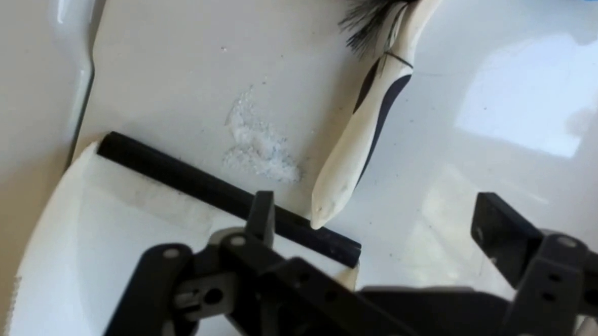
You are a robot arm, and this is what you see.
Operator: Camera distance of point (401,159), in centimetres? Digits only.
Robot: 26.8
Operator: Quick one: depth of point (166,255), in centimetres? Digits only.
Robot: 10.5
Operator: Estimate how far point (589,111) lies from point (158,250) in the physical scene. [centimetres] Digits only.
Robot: 31.1
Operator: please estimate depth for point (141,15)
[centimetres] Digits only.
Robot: 23.7
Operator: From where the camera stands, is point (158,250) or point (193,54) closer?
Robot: point (158,250)
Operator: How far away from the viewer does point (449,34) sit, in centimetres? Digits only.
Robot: 24.8
